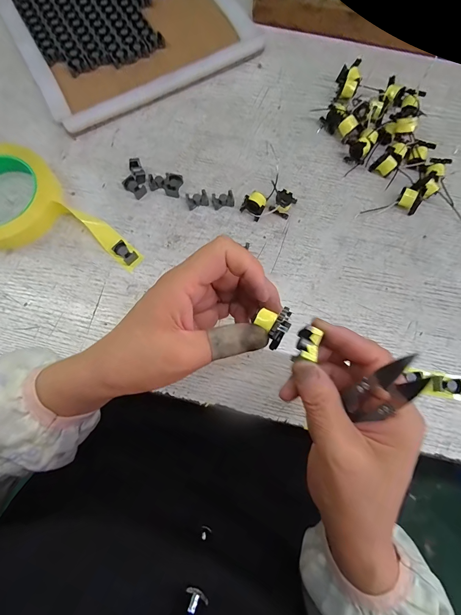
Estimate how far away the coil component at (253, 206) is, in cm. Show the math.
Opposite edges: (265, 197), (254, 220)
True size: about 2.8 cm
Size in pixels = sqrt((265 - 254)^2 + (220 - 197)^2) = 25 px
Focal length: about 300 px
Distance from the camera = focal length * true size / size in pixels = 300 * 2.8 / 25 = 33.6 cm
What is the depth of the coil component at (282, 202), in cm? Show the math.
Opposite edges: (289, 191), (278, 215)
True size: about 2.8 cm
Size in pixels = sqrt((289 - 278)^2 + (215 - 191)^2) = 26 px
Distance from the camera = focal length * true size / size in pixels = 300 * 2.8 / 26 = 32.3 cm
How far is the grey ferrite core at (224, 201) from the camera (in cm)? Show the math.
Opposite edges: (211, 202), (234, 198)
True size: about 2.5 cm
Size in pixels = sqrt((234 - 211)^2 + (202 - 198)^2) = 23 px
Distance from the camera = focal length * true size / size in pixels = 300 * 2.5 / 23 = 32.6 cm
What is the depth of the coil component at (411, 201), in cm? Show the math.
Opposite edges: (423, 190), (407, 215)
True size: about 3.1 cm
Size in pixels = sqrt((423 - 407)^2 + (215 - 190)^2) = 30 px
Distance from the camera = focal length * true size / size in pixels = 300 * 3.1 / 30 = 31.0 cm
